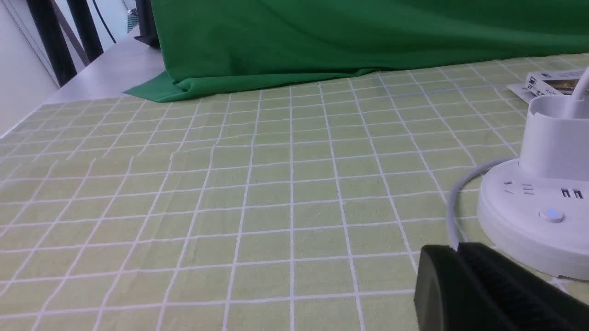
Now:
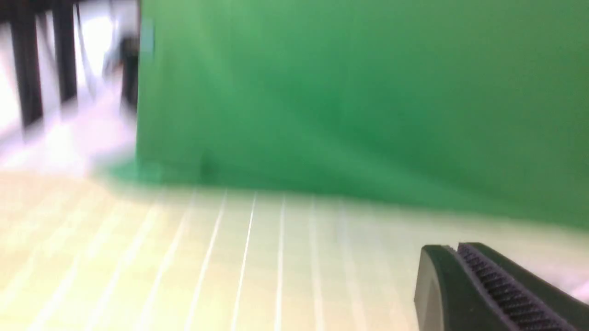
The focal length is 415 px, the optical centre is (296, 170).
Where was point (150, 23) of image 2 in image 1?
out of view
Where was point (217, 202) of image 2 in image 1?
[253, 96]
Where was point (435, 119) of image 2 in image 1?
out of view
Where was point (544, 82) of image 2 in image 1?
out of view
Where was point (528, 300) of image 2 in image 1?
on the gripper
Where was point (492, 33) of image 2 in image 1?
out of view
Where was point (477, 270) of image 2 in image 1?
on the gripper
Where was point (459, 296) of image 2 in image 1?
on the gripper
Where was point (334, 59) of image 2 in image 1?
out of view
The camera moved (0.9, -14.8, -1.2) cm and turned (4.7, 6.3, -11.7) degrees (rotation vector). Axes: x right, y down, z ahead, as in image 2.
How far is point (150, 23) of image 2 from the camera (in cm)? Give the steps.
In image 1: out of view, so can't triangulate
Depth by eye ≈ 70.6 cm
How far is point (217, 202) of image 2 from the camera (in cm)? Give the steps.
In image 1: (253, 96)
Lens distortion: small
Corrected for the turn = (253, 96) rotated by (-4.7, -6.3, 11.7) degrees = (220, 118)
Shift in y = 118 - 202 = -84 px
Pixels from centre = 118 - 170 = -52 px
Depth = (focal length · move down - pixels from centre · move ahead) / shift = (415 · (-14.8) - (-52) · (-1.2)) / (-84) = (-6142 - 62.4) / (-84) = -6204.4 / (-84) = 73.9 cm
